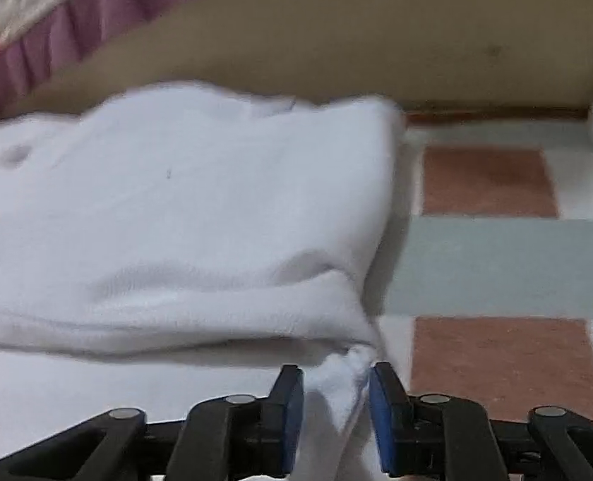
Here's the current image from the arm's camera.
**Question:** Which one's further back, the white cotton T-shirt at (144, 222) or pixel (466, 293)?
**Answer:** the white cotton T-shirt at (144, 222)

